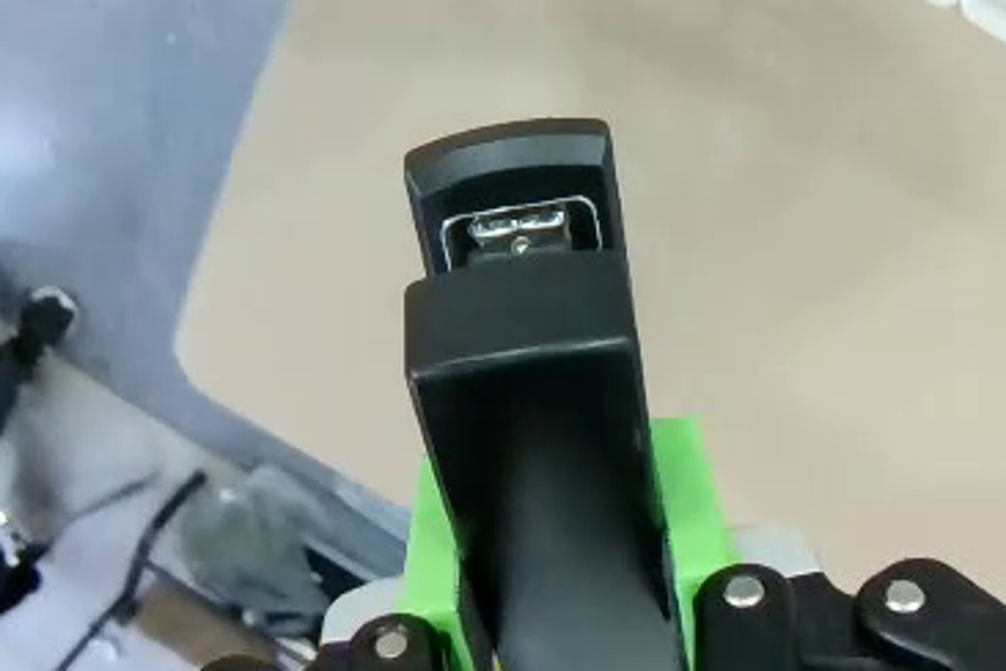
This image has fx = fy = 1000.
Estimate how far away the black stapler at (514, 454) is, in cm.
11.7
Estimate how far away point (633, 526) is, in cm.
11.9
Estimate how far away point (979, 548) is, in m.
0.54
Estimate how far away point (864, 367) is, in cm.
51.8
